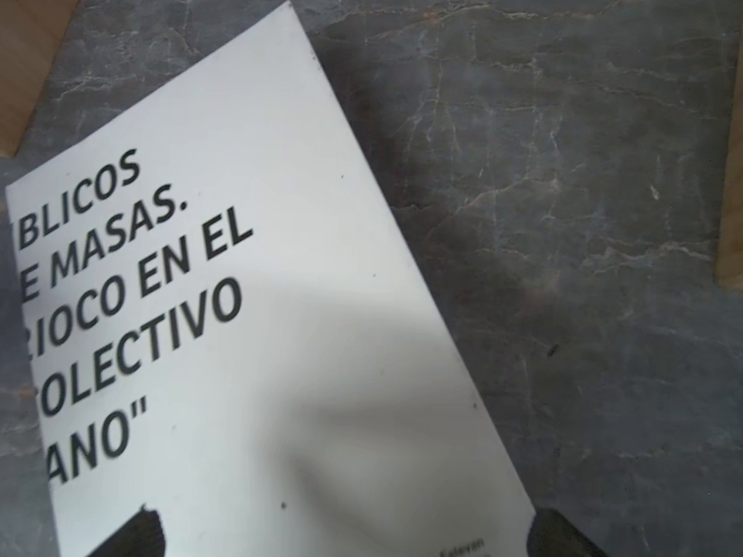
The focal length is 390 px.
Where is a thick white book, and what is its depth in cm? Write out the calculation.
Pixel: (257, 396)
Opposite edges: (49, 486), (433, 301)
Size in the image = √((433 − 49)² + (486 − 301)²) = 426 px
Physical size ≈ 15.3 cm
Depth = focal length × physical size / size in the image = 390 × 15.3 / 426 = 14.0 cm
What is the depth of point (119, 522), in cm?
13.7
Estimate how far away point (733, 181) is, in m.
0.152
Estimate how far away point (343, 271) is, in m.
0.137
